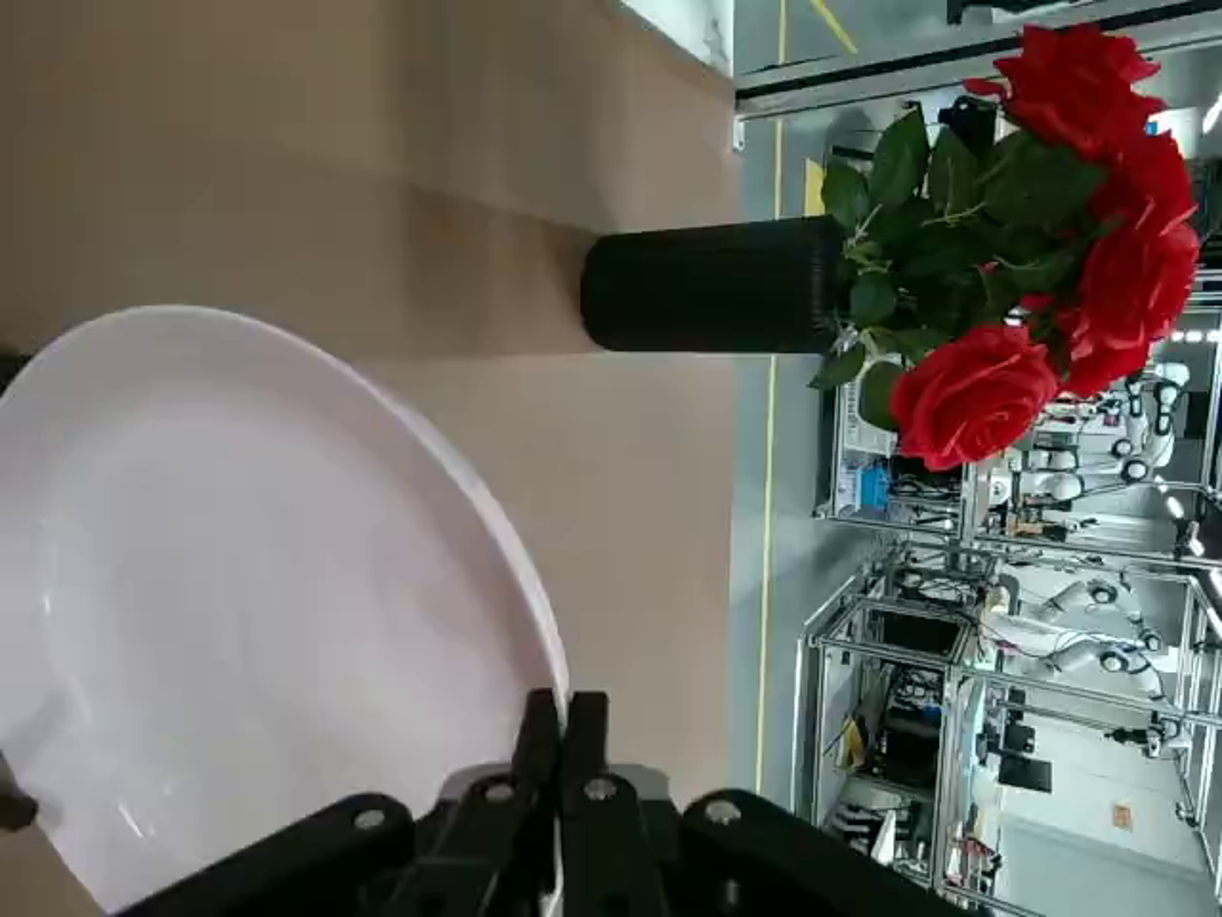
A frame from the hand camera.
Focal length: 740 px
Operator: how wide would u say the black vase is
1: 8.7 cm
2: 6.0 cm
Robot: 1: 8.7 cm
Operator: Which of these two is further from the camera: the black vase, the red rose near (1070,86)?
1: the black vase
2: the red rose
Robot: 1: the black vase
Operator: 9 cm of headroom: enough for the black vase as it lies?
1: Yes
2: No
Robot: 2: No
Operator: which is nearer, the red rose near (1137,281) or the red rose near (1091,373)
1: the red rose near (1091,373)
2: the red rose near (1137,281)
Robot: 2: the red rose near (1137,281)
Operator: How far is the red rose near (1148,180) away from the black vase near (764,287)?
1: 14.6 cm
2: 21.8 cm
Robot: 2: 21.8 cm
